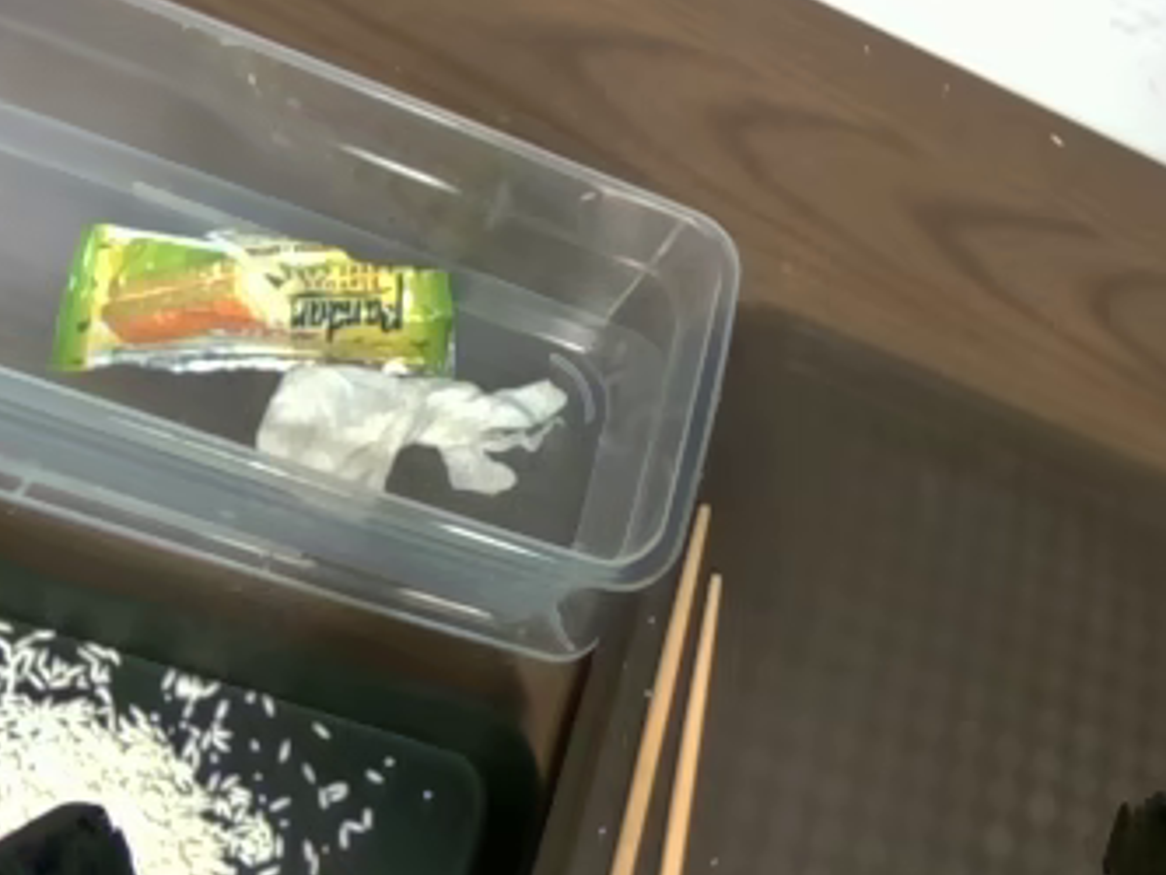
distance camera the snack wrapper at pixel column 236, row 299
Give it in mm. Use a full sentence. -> From where the picture was taken, the snack wrapper at pixel column 236, row 299 is about 409 mm away.
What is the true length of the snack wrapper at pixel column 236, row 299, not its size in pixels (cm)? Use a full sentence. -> The estimate for the length of the snack wrapper at pixel column 236, row 299 is 13.2 cm.
